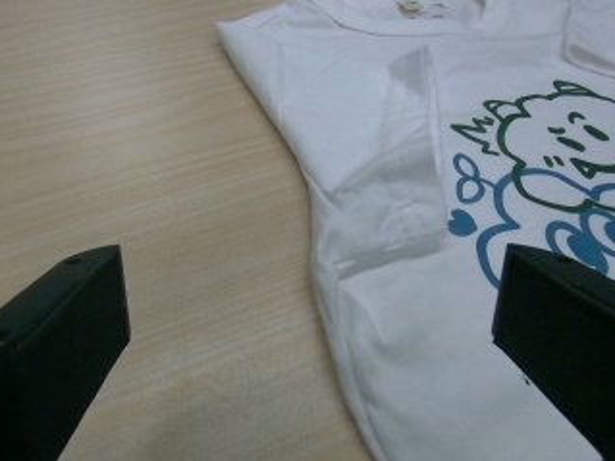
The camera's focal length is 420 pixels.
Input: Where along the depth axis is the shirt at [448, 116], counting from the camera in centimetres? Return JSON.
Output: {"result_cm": 22.1}
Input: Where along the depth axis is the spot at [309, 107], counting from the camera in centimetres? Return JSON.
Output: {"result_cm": 20.3}
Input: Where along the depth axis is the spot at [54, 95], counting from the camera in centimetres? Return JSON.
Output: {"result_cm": 20.0}
